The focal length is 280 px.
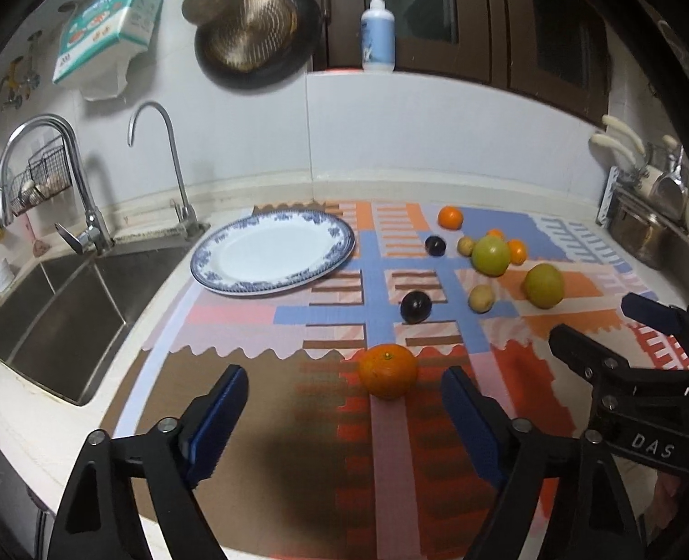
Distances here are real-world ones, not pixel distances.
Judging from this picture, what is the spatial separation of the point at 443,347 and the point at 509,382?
0.216 feet

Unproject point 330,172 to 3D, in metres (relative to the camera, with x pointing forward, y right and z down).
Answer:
(0.495, -0.025, -0.200)

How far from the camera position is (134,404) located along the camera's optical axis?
171mm

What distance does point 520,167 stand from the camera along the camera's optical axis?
46.5cm

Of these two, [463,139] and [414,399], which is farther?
[463,139]

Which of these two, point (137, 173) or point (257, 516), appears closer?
point (257, 516)

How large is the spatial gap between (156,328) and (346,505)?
0.823ft

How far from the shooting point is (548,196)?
1.579ft

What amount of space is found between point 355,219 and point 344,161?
0.13 metres

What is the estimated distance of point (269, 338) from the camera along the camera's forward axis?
0.24 m

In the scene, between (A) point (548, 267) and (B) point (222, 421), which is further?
(A) point (548, 267)

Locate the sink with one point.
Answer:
[61,312]

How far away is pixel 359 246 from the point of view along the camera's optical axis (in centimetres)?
36.9

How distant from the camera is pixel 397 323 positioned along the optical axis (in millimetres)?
250

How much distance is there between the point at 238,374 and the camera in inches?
3.86

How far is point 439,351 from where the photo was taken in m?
0.22

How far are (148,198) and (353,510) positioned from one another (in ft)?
2.19

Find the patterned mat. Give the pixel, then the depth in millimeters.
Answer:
(266, 408), 182 millimeters

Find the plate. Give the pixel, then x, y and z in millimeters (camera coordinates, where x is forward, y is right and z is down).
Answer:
(275, 253), at (356, -90, -35)

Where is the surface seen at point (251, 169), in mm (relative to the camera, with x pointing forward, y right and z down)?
(487, -177, -213)
